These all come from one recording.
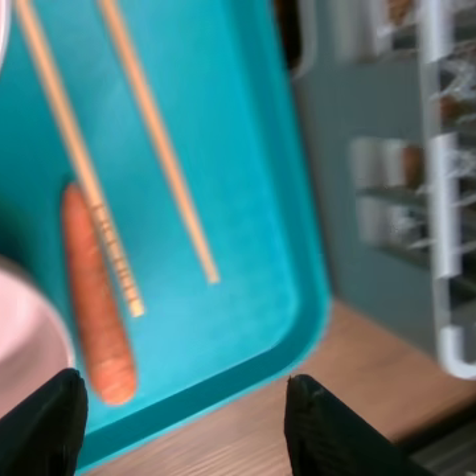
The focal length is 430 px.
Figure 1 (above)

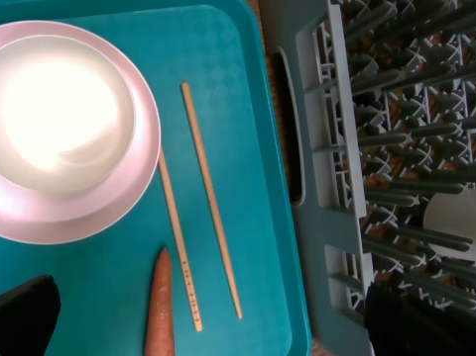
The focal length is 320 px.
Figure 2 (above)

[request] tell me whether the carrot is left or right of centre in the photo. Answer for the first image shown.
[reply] left
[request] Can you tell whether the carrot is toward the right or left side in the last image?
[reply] left
